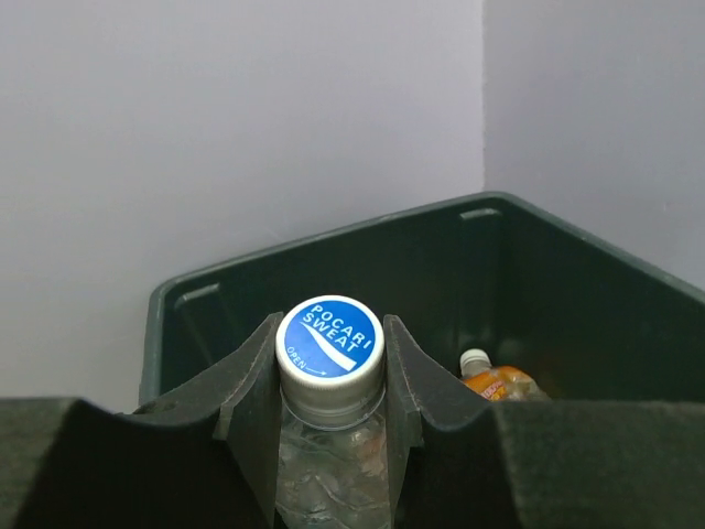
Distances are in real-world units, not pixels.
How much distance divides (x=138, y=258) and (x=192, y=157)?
0.085 metres

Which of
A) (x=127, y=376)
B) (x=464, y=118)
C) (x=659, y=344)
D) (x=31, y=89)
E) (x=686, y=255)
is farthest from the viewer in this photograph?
(x=464, y=118)

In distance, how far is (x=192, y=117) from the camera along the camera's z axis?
307 mm

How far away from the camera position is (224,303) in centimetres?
35.0

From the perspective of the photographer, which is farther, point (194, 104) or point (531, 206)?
point (531, 206)

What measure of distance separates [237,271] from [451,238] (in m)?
0.193

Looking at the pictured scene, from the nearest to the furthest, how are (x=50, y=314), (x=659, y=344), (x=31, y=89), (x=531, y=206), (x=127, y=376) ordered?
(x=31, y=89) → (x=659, y=344) → (x=50, y=314) → (x=127, y=376) → (x=531, y=206)

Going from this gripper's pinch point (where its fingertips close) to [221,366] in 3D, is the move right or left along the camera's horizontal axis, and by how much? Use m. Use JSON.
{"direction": "left", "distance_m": 0.023}

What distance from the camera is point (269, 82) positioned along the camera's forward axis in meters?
0.332

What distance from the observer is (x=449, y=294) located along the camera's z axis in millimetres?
427

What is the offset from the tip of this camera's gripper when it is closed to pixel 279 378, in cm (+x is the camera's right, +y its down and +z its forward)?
(-1.4, 1.1, -3.2)

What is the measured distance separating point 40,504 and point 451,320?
42.7 cm

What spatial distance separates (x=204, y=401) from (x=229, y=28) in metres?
0.303

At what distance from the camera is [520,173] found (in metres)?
0.501

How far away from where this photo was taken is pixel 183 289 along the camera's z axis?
0.330m

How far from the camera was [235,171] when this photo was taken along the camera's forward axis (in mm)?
339

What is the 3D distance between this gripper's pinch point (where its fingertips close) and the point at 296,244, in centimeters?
21.5

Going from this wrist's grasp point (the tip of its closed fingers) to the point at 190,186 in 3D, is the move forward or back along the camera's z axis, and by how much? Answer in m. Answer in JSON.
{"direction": "forward", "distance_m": 0.173}

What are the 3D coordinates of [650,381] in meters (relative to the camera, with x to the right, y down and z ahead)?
(0.197, 0.075, 0.285)

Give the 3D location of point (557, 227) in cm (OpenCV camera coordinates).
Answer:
(15.7, -3.3, 33.5)

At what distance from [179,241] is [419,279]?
8.35 inches

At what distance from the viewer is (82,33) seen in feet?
0.832

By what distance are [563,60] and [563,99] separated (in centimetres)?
3.7

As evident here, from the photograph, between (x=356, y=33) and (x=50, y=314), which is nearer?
(x=50, y=314)

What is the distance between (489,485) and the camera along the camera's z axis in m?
0.043

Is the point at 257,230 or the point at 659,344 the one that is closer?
the point at 659,344

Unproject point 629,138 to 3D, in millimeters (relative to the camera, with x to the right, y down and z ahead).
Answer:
(254, -122, 396)
